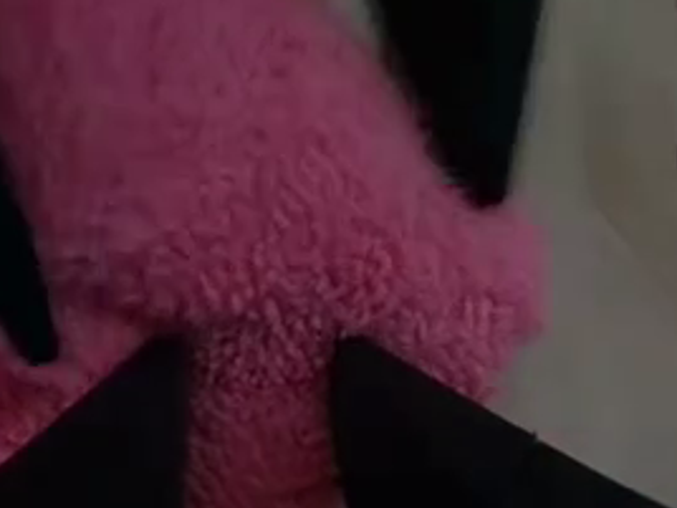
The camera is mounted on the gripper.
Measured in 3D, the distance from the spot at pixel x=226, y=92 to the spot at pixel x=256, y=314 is 1 inch.
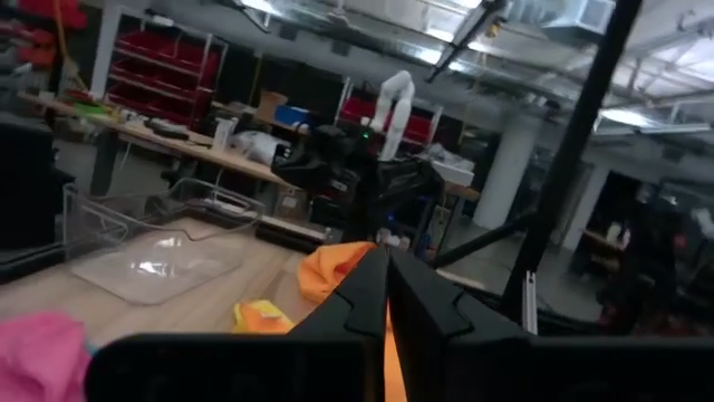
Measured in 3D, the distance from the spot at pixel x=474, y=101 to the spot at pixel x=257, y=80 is 99 inches.
